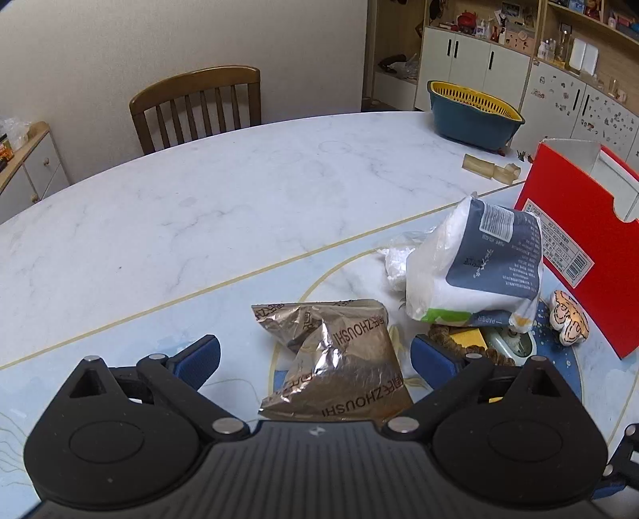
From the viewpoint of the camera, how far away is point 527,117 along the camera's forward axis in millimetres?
1442

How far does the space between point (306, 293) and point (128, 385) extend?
155 millimetres

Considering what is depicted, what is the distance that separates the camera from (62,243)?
0.260 metres

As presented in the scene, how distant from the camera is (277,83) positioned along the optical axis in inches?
39.54

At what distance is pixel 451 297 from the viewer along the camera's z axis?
0.472 feet

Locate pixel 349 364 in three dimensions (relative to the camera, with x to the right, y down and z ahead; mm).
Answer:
(15, 44, 129)

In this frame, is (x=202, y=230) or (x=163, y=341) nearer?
(x=163, y=341)

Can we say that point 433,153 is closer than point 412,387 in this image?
No

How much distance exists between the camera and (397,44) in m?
2.390

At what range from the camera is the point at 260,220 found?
28.1 centimetres

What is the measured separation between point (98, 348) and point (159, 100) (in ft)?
2.948

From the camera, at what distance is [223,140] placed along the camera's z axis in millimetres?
412

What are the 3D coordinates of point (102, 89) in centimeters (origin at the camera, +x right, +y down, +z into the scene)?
(-72.2, -59.6, 67.7)

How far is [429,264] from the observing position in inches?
5.73

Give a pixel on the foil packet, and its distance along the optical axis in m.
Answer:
[336, 359], 0.129 m

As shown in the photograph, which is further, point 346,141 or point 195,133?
point 195,133

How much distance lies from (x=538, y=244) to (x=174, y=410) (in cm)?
22.3

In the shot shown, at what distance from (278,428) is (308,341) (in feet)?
0.263
